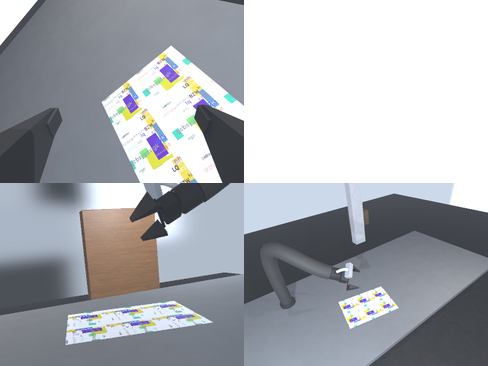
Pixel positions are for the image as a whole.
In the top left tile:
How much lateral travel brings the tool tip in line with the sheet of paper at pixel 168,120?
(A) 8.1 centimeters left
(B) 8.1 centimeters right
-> (B) 8.1 centimeters right
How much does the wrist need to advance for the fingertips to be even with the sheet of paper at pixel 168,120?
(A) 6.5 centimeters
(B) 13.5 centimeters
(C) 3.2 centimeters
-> (B) 13.5 centimeters
